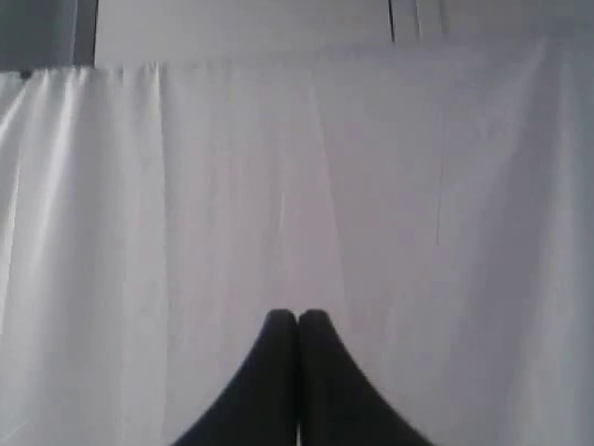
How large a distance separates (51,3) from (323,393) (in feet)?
2.709

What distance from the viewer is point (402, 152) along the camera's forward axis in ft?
1.648

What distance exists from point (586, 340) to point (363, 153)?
237mm

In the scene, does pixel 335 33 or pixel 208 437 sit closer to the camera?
pixel 208 437

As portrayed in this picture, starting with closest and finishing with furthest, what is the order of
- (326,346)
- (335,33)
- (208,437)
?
(208,437) < (326,346) < (335,33)

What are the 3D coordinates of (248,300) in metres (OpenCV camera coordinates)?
(-0.043, 0.069, 0.485)

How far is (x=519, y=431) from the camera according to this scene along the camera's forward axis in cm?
42.3

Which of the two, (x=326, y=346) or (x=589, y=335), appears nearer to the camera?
(x=326, y=346)

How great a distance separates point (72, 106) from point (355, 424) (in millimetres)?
558

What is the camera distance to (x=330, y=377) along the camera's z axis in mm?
88

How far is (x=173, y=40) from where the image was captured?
0.653 metres

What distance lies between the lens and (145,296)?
49.9 cm

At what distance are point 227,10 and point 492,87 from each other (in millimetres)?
331

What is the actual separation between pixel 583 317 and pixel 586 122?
0.170 metres

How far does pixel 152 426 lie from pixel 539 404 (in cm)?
30.8

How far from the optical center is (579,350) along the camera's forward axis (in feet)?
1.419

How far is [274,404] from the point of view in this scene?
81 millimetres

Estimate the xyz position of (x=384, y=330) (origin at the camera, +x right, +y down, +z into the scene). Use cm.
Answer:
(7.2, 8.9, 45.6)

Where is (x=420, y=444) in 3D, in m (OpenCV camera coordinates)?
(0.016, 0.028, 0.071)

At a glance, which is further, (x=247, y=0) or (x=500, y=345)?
(x=247, y=0)

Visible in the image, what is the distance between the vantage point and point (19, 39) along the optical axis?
759 mm

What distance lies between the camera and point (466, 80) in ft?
1.699

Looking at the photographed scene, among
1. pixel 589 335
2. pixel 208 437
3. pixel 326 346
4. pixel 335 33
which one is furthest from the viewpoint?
pixel 335 33
